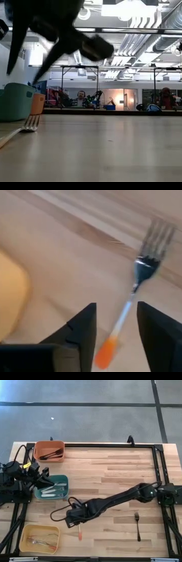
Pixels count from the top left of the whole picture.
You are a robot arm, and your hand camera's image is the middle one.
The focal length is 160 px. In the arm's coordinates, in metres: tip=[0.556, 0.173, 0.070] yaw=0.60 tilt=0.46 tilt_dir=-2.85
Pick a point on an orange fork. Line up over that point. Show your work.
Orange fork: at (146, 268)
Where the gripper would land: (139, 286)
Gap right in the image: about 0.006 m
Gap up in the image: about 0.019 m
Image right, in the arm's axes = (cos(yaw), sin(yaw)) = (cos(0.60), sin(0.60)) = (0.825, 0.565)
Image up, in the arm's axes = (-sin(yaw), cos(yaw)) = (-0.565, 0.825)
Move = gap right * image right + gap up * image up = 0.006 * (0.825, 0.565) + 0.019 * (-0.565, 0.825) = (-0.006, 0.019) m
Goal = tip + move = (0.556, 0.173) + (-0.006, 0.019) = (0.550, 0.192) m
Length of the move = sqrt((-0.006)^2 + 0.019^2) = 0.01992 m
Lined up already (within 0.02 m)? 0.01992 < 0.02, so yes
